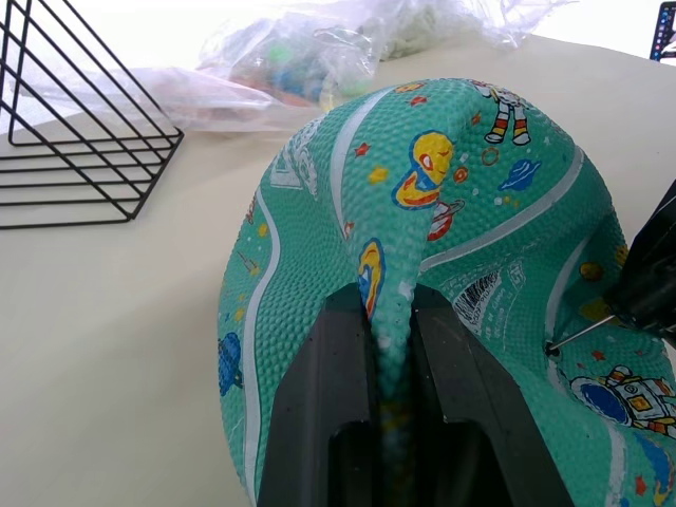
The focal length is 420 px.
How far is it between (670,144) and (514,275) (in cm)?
38.5

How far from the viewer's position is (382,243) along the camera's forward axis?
7.7 centimetres

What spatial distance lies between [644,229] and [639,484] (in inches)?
3.43

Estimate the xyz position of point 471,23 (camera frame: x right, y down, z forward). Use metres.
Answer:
(0.204, -0.351, 0.618)

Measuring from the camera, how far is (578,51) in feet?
1.989

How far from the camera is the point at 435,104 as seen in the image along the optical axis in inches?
3.61

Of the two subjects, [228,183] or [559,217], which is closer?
[559,217]

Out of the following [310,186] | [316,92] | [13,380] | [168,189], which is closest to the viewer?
[310,186]

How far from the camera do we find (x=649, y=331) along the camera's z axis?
0.494 feet

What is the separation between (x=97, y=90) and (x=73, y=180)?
107 millimetres

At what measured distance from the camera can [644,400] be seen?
0.462ft

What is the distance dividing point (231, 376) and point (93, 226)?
27.7 centimetres

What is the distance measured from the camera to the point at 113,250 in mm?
311

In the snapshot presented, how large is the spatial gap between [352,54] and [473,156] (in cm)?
46.4

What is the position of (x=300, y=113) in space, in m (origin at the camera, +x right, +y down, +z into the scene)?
(-0.039, -0.148, 0.432)

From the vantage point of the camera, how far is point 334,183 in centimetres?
9.8

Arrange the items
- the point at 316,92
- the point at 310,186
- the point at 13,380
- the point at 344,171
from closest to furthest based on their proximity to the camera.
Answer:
the point at 344,171 < the point at 310,186 < the point at 13,380 < the point at 316,92

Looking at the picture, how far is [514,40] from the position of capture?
62.8 cm

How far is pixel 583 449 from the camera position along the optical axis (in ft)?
0.345

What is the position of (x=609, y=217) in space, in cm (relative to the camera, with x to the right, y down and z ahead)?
(10.8, -1.5, 16.2)

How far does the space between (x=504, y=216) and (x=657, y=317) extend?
0.073 metres

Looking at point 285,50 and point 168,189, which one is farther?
point 285,50

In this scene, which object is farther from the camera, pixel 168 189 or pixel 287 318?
pixel 168 189
